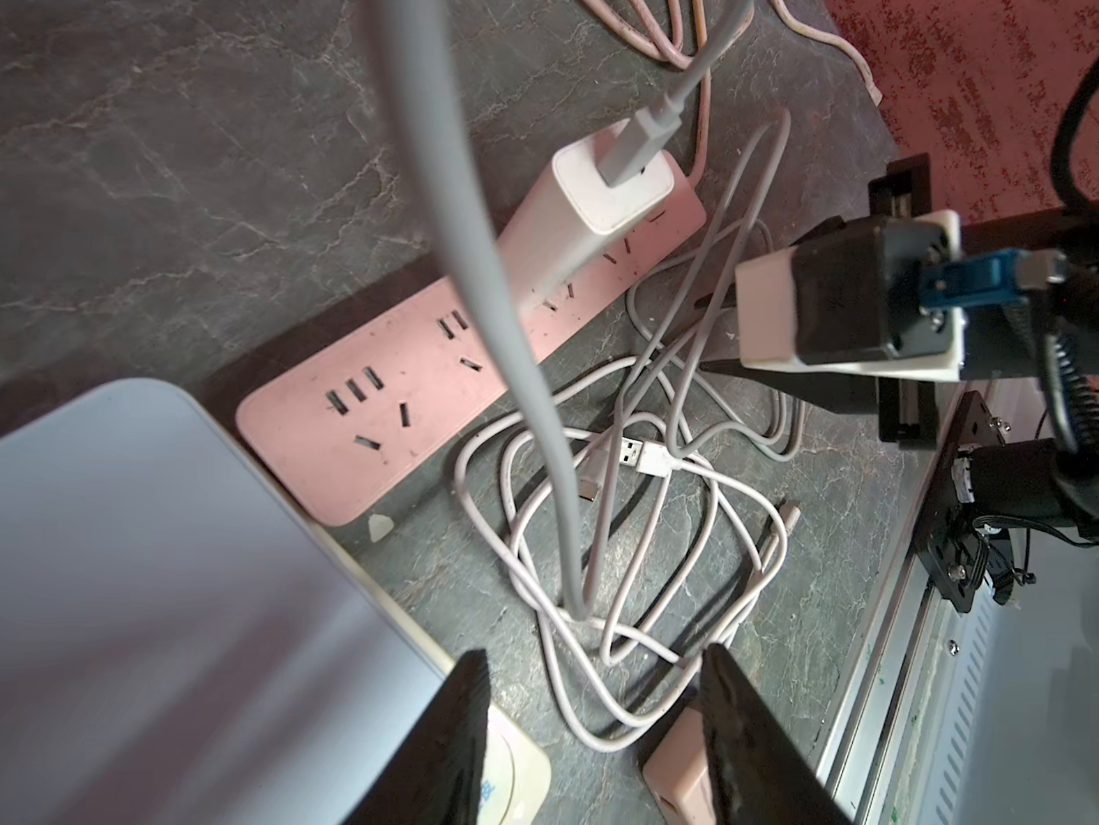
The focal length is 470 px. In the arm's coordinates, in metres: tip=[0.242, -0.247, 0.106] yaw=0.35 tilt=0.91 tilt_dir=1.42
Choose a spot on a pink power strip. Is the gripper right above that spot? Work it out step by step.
Pink power strip: pixel (393, 408)
Where the gripper would land: (458, 618)
Offset right in the image ≈ -0.035 m
Offset up in the image ≈ 0.063 m
Image right, in the arm's axes = (cos(yaw), sin(yaw)) = (cos(0.35), sin(0.35)) = (0.939, 0.343)
Image up, in the arm's axes = (-sin(yaw), cos(yaw)) = (-0.343, 0.939)
Move = offset right * image right + offset up * image up = -0.035 * (0.939, 0.343) + 0.063 * (-0.343, 0.939) = (-0.054, 0.047) m
New position = tip + move = (0.242, -0.247) + (-0.054, 0.047) = (0.188, -0.200) m
Length of the move = sqrt((-0.054)^2 + 0.047^2) = 0.072 m
Lined up (within 0.02 m)? 0.072 >= 0.02, so no
